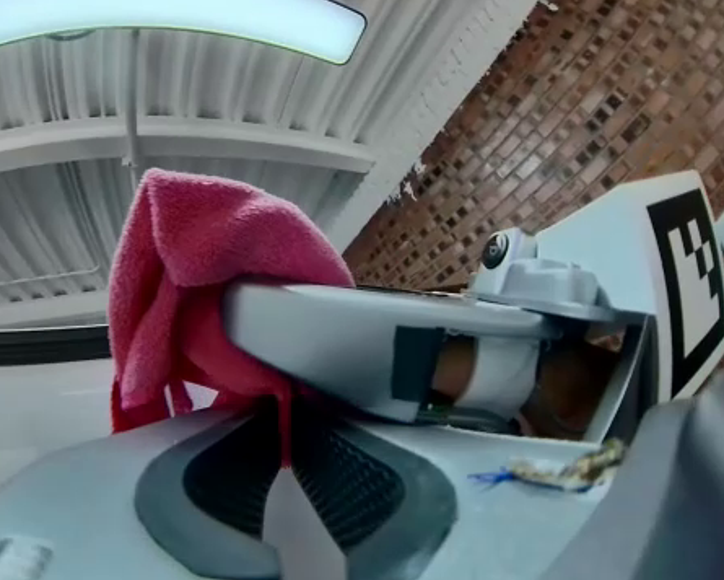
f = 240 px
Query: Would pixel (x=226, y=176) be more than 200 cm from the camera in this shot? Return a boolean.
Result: false
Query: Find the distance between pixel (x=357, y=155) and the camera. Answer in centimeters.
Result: 130.2 cm
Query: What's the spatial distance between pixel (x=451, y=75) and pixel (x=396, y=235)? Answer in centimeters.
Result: 84.2 cm
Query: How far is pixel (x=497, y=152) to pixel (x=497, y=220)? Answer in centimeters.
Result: 27.6 cm
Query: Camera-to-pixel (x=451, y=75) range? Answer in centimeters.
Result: 89.5 cm
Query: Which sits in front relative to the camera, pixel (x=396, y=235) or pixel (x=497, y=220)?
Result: pixel (x=497, y=220)
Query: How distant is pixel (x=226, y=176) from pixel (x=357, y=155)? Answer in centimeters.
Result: 75.7 cm
